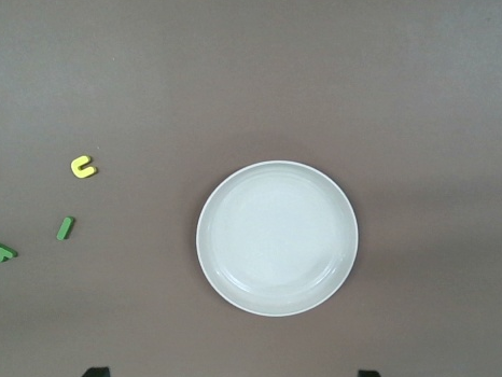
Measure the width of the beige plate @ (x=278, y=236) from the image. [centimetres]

Approx. 19.8 centimetres

